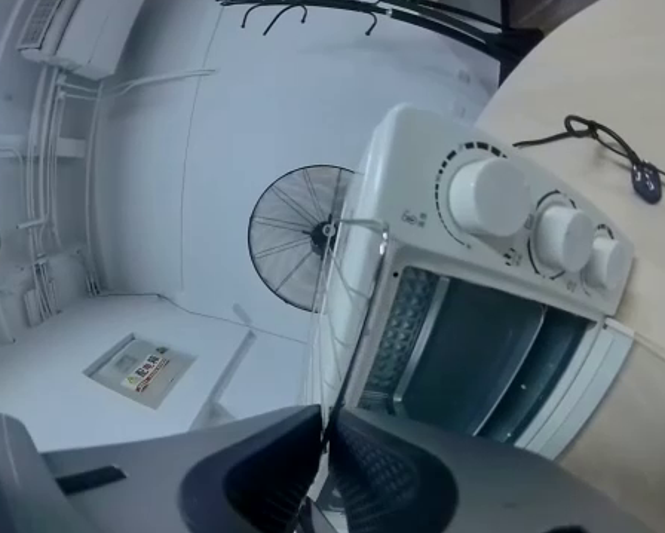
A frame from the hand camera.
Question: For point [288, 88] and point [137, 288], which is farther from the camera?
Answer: point [137, 288]

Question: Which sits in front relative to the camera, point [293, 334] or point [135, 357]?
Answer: point [135, 357]

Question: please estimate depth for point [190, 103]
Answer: 1.22 metres

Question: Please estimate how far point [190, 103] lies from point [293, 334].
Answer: 1.86 metres

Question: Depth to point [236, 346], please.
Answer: 1.34 metres

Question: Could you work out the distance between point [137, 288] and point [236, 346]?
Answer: 1.17 metres

